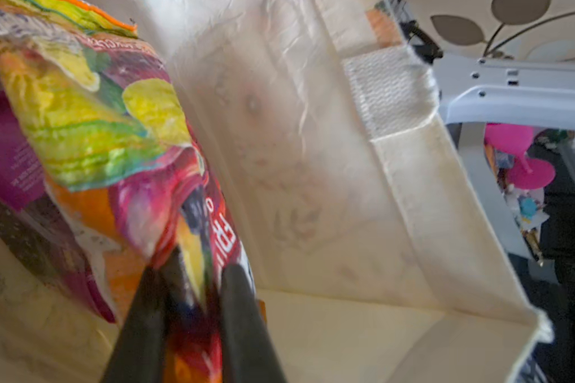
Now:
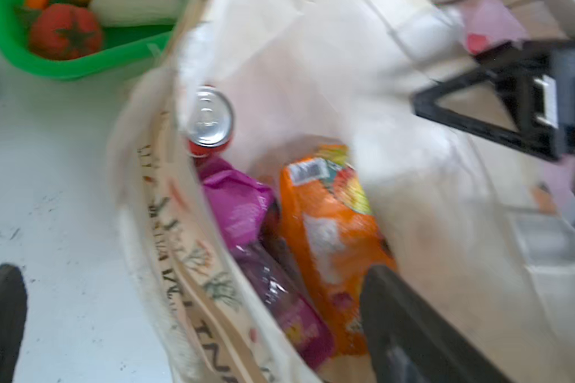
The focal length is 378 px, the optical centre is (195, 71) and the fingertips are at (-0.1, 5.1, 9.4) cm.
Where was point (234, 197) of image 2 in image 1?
[10, 133]
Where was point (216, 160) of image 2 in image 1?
out of view
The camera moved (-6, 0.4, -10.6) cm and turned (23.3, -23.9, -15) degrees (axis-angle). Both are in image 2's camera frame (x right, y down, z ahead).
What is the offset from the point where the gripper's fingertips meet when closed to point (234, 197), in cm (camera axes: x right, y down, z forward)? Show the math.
Match in image 1: (10, 133)
Lens distortion: small
With the camera's turn undone = (10, 133) rotated by (-23.3, 23.9, 15) degrees = (139, 260)
Disparity in x = 139 - 234 = -95 px
Pixels from centre = 139 - 195 = -56 px
Depth = (focal length × move right - pixels from centre × move ahead) / disparity = (378 × (-6) - (-56) × (-10.6)) / (-95) = (-2268 - 593.6) / (-95) = -2861.6 / (-95) = 30.1 cm
Right of the camera ≈ 3.1 cm
Down from the camera ≈ 9.4 cm
Offset = (right, down, depth) - fingertips = (3.1, 9.4, 30.1) - (-0.1, 5.1, 9.4) = (3.2, 4.3, 20.7) cm
Would closing now pinch that exact spot? no
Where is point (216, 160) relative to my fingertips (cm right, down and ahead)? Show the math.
Match in image 1: out of view, so can't triangulate
Depth ≈ 34.1 cm
Right of the camera ≈ 1.9 cm
Down from the camera ≈ 7.5 cm
Offset = (right, down, depth) - fingertips = (1.9, 7.5, 34.1) - (-0.1, 5.1, 9.4) = (2.0, 2.4, 24.7) cm
Would closing now pinch that exact spot? no
